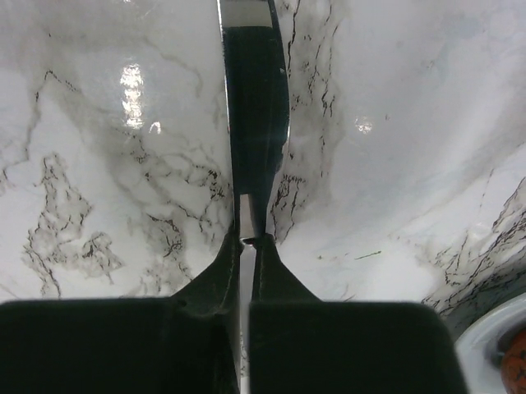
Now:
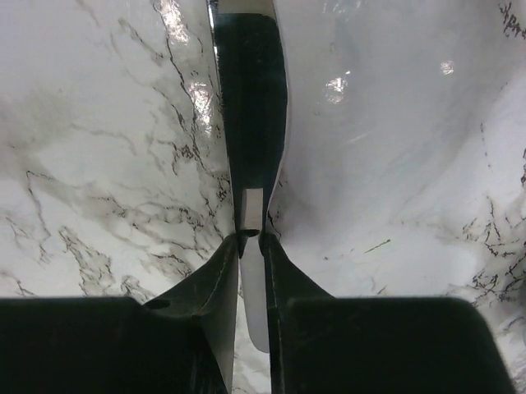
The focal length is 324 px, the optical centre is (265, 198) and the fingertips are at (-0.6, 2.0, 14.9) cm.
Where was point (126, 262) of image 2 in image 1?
[109, 216]
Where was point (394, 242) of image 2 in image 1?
[383, 255]
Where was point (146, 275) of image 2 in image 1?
[126, 237]
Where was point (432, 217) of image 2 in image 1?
[422, 238]
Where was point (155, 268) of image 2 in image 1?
[141, 231]
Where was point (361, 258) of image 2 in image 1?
[349, 264]
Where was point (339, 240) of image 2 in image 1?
[340, 242]
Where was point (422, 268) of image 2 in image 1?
[391, 283]
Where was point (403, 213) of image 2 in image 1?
[403, 229]
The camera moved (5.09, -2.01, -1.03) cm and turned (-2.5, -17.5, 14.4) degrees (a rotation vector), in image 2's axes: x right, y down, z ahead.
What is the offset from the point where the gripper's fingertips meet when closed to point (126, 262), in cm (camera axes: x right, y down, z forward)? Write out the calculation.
Same point in image 1: (109, 216)
Lens distortion: small
Corrected for the turn = (109, 216) rotated by (2.5, 17.5, -14.4) degrees = (224, 224)
Disparity in x = 224 − 126 = 98 px
Pixels from centre = 224 − 265 = -41 px
Depth = (focal length × move right − pixels from centre × move ahead) ÷ disparity = (324 × 5.09 − (-41) × (-1.03)) ÷ 98 = (1649.16 − 42.23) ÷ 98 = 1606.93 ÷ 98 = 16.4 cm
Right of the camera = (x − centre x) × depth ÷ focal length = (126 − 265) × 16.4 ÷ 324 = -7.0 cm
Down from the camera = (y − centre y) × depth ÷ focal length = (262 − 198) × 16.4 ÷ 324 = 3.2 cm
From the fingertips = (right, down, depth) − fingertips = (-7.0, 3.2, 16.4) − (-0.6, 2.0, 14.9) = (-6.4, 1.2, 1.5) cm
Is that point where the fingertips would close? no
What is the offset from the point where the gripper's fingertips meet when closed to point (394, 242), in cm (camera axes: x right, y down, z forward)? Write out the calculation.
Same point in image 1: (383, 255)
Lens distortion: small
Corrected for the turn = (383, 255) rotated by (2.5, 17.5, -14.4) degrees = (523, 199)
Disparity in x = 523 − 394 = 129 px
Pixels from centre = 523 − 265 = 258 px
Depth = (focal length × move right − pixels from centre × move ahead) ÷ disparity = (324 × 5.09 − 258 × (-1.03)) ÷ 129 = (1649.16 − (-265.74)) ÷ 129 = 1914.9 ÷ 129 = 14.8 cm
Right of the camera = (x − centre x) × depth ÷ focal length = (394 − 265) × 14.8 ÷ 324 = 5.9 cm
Down from the camera = (y − centre y) × depth ÷ focal length = (242 − 198) × 14.8 ÷ 324 = 2.0 cm
From the fingertips = (right, down, depth) − fingertips = (5.9, 2.0, 14.8) − (-0.6, 2.0, 14.9) = (6.5, 0.0, -0.1) cm
Is that point where the fingertips would close? no
